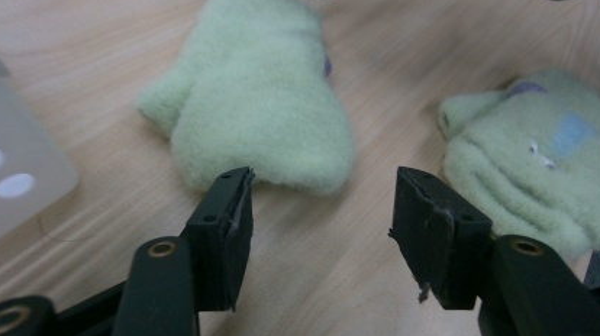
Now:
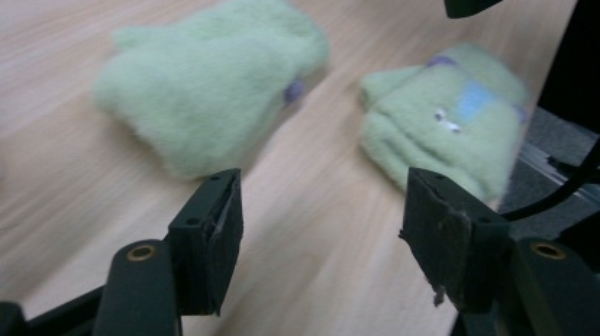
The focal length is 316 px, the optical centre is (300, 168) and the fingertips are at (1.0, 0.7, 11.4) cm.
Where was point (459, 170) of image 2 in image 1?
[561, 212]
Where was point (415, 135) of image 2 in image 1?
[509, 169]
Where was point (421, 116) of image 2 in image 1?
[515, 149]
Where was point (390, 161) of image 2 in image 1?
[478, 195]
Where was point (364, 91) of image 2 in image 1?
[445, 117]
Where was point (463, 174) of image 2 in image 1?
[565, 217]
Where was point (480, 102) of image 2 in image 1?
[579, 136]
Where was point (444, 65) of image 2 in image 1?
[536, 93]
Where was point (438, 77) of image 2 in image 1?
[532, 106]
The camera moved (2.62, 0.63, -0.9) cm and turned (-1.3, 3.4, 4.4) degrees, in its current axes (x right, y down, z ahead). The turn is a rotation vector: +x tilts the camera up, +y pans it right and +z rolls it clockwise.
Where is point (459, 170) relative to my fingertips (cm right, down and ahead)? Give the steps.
Match in image 1: (561, 212)
Lens distortion: small
Without the rotation = (561, 212) rotated by (1.3, -3.4, -4.4) degrees = (533, 184)
Parallax in x = 533 - 459 = 74 px
Pixels from centre = 533 - 300 = 233 px
Depth = (focal length * move right - pixels from centre * move ahead) / parallax = (316 * 2.62 - 233 * (-0.9)) / 74 = (827.92 - (-209.7)) / 74 = 1037.62 / 74 = 14.0 cm
Right of the camera = (x - centre x) * depth / focal length = (459 - 300) * 14.0 / 316 = 7.0 cm
Down from the camera = (y - centre y) * depth / focal length = (170 - 168) * 14.0 / 316 = 0.1 cm
From the fingertips = (right, down, depth) - fingertips = (7.0, 0.1, 14.0) - (1.0, 0.7, 11.4) = (6.0, -0.6, 2.6) cm
Between the fingers? no
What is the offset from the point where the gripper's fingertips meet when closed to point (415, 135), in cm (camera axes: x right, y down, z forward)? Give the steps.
Match in image 1: (509, 169)
Lens distortion: small
Without the rotation = (509, 169) rotated by (1.3, -3.4, -4.4) degrees = (482, 147)
Parallax in x = 482 - 415 = 67 px
Pixels from centre = 482 - 300 = 182 px
Depth = (focal length * move right - pixels from centre * move ahead) / parallax = (316 * 2.62 - 182 * (-0.9)) / 67 = (827.92 - (-163.8)) / 67 = 991.72 / 67 = 14.8 cm
Right of the camera = (x - centre x) * depth / focal length = (415 - 300) * 14.8 / 316 = 5.4 cm
Down from the camera = (y - centre y) * depth / focal length = (135 - 168) * 14.8 / 316 = -1.5 cm
From the fingertips = (right, down, depth) - fingertips = (5.4, -1.5, 14.8) - (1.0, 0.7, 11.4) = (4.4, -2.2, 3.4) cm
Between the fingers? no
